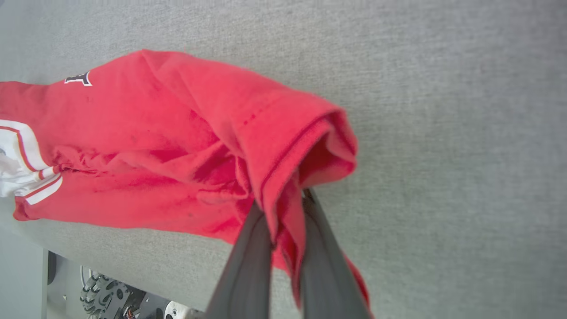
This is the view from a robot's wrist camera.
**Question:** Estimate the true distance between the spot at (x=431, y=233) and the spot at (x=61, y=128). Report lengths in cm. Return JSON.
**Answer:** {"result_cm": 33.9}

**Question:** From the camera, how far is the spot at (x=61, y=128) (cm)? Return JSON.
**Answer:** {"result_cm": 22.0}

**Question:** Estimate the distance between the camera and the spot at (x=140, y=244). Report lengths in cm. Return JSON.
**Answer:** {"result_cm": 19.5}

